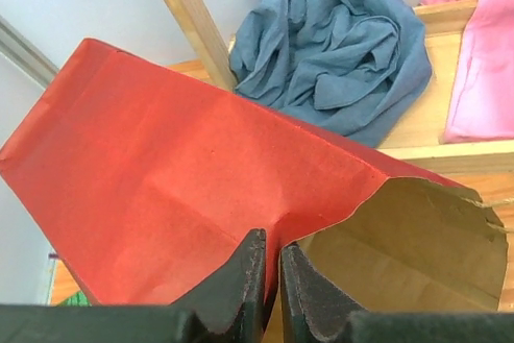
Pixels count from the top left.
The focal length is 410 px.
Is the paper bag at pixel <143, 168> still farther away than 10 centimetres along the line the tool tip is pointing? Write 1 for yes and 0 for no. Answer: 0
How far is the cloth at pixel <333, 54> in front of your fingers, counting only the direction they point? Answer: 14.8 inches
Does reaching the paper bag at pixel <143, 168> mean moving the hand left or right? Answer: left
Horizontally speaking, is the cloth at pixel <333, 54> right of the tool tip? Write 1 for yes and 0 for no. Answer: 1
